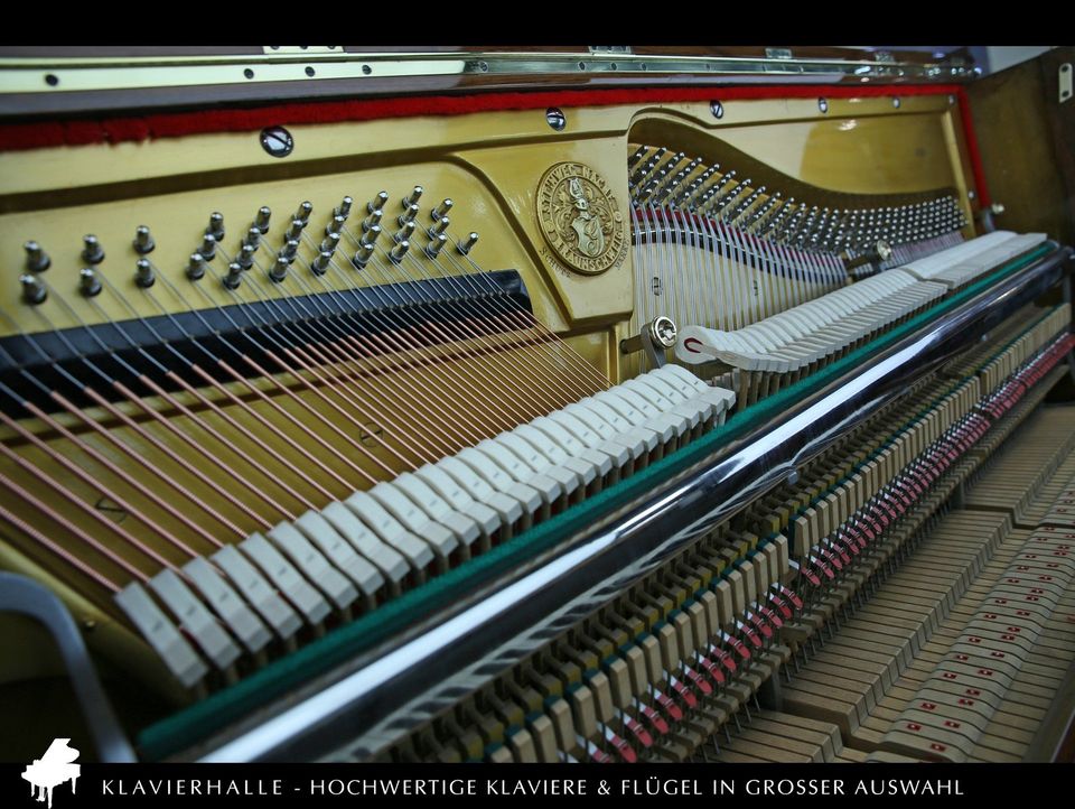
length (the piano manufacturer medallion)	95 mm
closer to camera (the piano manufacturer medallion vs the hinge @ (302, 49))	the hinge
width across the piano manufacturer medallion	64 mm
point-to-point distance the hinge @ (302, 49)–the piano manufacturer medallion @ (580, 217)	259 mm
